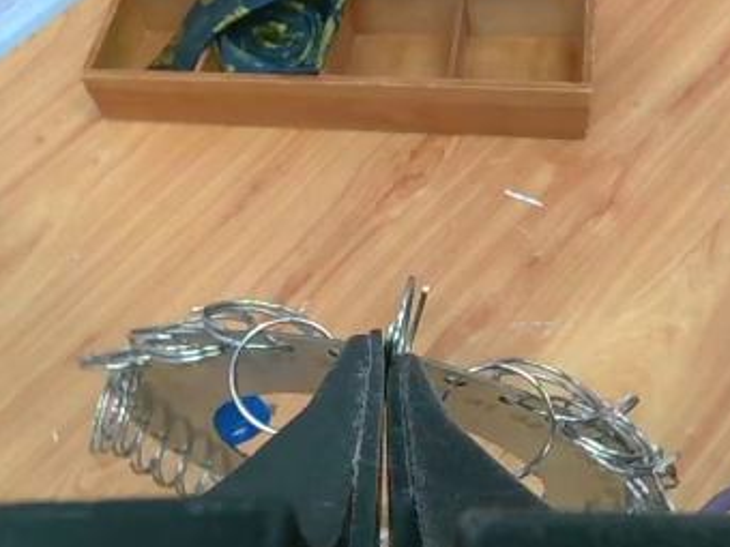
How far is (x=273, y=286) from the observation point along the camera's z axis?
1.745ft

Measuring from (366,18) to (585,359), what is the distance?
29.7 centimetres

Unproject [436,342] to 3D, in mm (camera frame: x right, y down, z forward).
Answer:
(43, 40, 497)

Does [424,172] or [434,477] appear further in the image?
[424,172]

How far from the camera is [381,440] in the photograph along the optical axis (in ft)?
0.332

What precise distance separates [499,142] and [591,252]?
103 mm

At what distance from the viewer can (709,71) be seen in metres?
0.567

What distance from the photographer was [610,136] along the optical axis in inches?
21.77

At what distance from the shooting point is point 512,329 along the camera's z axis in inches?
19.45

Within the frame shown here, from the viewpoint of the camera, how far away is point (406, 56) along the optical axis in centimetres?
60.5

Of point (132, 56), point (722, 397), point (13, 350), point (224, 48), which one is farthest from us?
point (132, 56)

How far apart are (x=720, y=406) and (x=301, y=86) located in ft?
1.061

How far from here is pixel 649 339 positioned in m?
0.479

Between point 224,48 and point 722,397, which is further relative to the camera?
point 224,48

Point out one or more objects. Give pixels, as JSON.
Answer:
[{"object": "blue tag", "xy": [243, 421]}, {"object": "keyring", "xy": [559, 421]}]

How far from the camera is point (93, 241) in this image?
570 millimetres

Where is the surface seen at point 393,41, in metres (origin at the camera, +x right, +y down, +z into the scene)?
(0.021, -0.170, 0.614)

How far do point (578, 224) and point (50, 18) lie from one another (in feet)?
1.522
